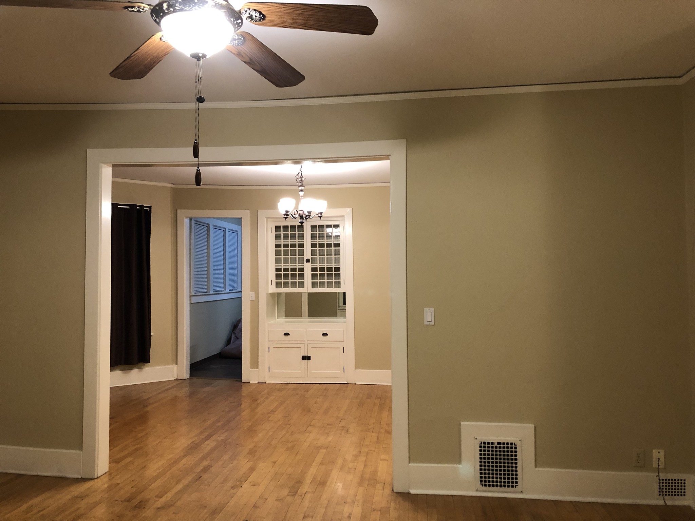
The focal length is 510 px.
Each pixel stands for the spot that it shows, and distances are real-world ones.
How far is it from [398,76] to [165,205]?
4.45 metres

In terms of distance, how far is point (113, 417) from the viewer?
490cm

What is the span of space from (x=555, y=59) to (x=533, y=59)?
4.9 inches

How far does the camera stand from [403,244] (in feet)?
10.9

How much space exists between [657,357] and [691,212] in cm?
90

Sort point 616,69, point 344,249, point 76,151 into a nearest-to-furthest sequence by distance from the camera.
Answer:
point 616,69, point 76,151, point 344,249

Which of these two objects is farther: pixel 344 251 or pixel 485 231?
pixel 344 251

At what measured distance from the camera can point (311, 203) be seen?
18.3 ft

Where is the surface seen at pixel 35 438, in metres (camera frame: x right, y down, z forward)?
(-2.19, 1.25, 3.55)

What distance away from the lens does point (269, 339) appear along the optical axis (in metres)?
6.52

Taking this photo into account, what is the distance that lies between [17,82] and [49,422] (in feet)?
7.48

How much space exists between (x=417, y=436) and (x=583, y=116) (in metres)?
2.30

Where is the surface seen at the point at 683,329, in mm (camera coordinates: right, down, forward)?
(2047, 420, 3076)

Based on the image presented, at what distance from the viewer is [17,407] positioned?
11.7ft

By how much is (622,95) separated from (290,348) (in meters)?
4.67

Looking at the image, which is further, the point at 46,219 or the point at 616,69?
the point at 46,219

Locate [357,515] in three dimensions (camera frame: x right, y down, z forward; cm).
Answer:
(6, 147, 292)

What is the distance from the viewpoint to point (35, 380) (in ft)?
11.7

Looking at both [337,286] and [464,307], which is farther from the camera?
[337,286]

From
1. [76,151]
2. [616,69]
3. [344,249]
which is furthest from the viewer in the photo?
[344,249]

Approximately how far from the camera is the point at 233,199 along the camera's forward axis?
21.9ft

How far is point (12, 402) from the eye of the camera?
11.8 ft

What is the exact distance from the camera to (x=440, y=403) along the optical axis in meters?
3.27
